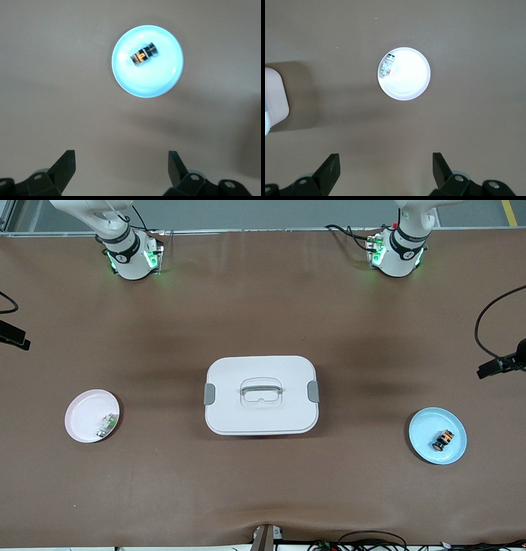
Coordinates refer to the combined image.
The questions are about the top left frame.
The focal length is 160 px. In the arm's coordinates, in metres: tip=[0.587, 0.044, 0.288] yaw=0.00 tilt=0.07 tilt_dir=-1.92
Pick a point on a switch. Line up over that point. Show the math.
Switch: pixel (143, 55)
Where the gripper would land: (130, 105)
Error right in the picture ≈ 0.036 m
Error up in the picture ≈ 0.134 m
Picture right, in the arm's axes = (cos(yaw), sin(yaw)) = (cos(0.00), sin(0.00)) = (1.000, 0.000)
Picture up, in the arm's axes = (-sin(yaw), cos(yaw)) = (0.000, 1.000)
Move = error right * picture right + error up * picture up = 0.036 * (1.000, 0.000) + 0.134 * (0.000, 1.000) = (0.036, 0.134) m
New position = tip + move = (0.587, 0.044) + (0.036, 0.134) = (0.623, 0.178) m
Length of the move = sqrt(0.036^2 + 0.134^2) = 0.139 m
Already lined up (within 0.02 m)? 0.139 >= 0.02, so no
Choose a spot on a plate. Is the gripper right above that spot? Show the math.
Plate: pixel (157, 79)
Where the gripper would land: (130, 105)
Error right in the picture ≈ 0.074 m
Error up in the picture ≈ 0.071 m
Picture right, in the arm's axes = (cos(yaw), sin(yaw)) = (cos(0.00), sin(0.00)) = (1.000, 0.000)
Picture up, in the arm's axes = (-sin(yaw), cos(yaw)) = (0.000, 1.000)
Move = error right * picture right + error up * picture up = 0.074 * (1.000, 0.000) + 0.071 * (0.000, 1.000) = (0.074, 0.071) m
New position = tip + move = (0.587, 0.044) + (0.074, 0.071) = (0.661, 0.115) m
Length of the move = sqrt(0.074^2 + 0.071^2) = 0.103 m
Lined up (within 0.02 m)? 0.103 >= 0.02, so no
